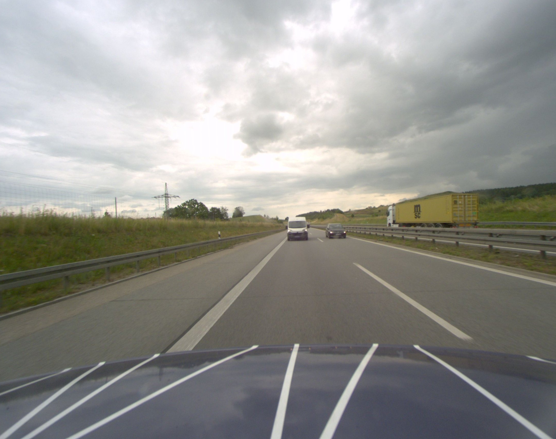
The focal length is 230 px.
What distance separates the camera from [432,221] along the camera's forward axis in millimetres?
22924

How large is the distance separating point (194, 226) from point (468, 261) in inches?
790

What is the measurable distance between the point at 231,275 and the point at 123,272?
14.1 ft

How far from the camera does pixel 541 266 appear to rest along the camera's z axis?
21.3ft

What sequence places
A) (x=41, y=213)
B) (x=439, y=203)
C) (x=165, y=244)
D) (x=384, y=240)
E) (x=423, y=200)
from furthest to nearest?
(x=423, y=200) > (x=439, y=203) > (x=384, y=240) > (x=165, y=244) > (x=41, y=213)

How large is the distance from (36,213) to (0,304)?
708 cm

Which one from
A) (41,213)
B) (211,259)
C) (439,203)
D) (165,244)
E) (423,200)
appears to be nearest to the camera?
(41,213)

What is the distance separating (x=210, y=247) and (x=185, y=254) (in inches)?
82.4

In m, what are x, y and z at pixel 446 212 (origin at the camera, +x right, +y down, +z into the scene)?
(15.89, -0.68, 20.63)

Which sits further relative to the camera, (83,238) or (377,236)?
(377,236)

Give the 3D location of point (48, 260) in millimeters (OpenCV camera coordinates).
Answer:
(-7115, 1306, 7904)

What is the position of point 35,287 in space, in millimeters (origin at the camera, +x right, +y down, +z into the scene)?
(-5365, 1523, 5633)

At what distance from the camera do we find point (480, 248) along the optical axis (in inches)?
404

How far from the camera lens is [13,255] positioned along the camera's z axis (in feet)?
24.5

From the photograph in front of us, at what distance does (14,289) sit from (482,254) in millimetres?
14316

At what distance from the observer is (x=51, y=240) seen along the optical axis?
912 cm

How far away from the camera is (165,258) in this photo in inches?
473

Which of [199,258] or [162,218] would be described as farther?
[162,218]

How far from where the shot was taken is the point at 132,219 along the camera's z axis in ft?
51.0

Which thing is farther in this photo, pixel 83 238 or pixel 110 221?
pixel 110 221

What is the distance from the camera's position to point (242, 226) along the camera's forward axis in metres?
39.1

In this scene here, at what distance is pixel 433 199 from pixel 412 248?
12839mm

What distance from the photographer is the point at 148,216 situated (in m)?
17.6
